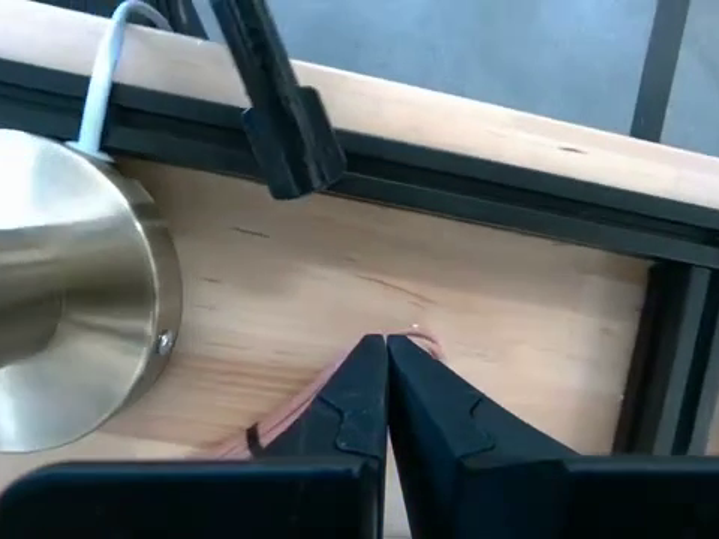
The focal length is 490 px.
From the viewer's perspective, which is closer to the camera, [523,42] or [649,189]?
[649,189]

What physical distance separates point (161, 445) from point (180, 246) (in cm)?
7.2

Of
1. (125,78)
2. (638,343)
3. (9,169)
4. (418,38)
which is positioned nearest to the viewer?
(9,169)

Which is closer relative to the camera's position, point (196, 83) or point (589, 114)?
point (196, 83)

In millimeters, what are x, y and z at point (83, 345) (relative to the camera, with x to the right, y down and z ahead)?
(-87, 24, 148)

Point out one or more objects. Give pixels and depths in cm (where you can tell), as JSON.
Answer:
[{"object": "coiled pink cable", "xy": [283, 424]}, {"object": "black frame rail", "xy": [481, 190], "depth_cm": 15.9}]

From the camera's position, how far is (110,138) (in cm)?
14.6

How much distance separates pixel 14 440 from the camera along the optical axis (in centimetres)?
14.5

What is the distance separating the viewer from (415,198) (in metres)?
0.156

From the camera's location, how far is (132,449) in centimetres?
17.1

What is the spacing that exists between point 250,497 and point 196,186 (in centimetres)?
14.8

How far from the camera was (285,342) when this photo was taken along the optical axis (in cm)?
17.6

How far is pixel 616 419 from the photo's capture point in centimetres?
18.8

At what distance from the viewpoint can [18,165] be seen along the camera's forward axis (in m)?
0.138

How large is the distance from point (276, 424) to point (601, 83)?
3.509ft

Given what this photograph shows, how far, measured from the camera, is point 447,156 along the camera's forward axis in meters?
0.156

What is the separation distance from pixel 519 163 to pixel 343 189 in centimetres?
6.7

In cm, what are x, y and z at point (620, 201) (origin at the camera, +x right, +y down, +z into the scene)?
(8.6, -2.2, 16.2)
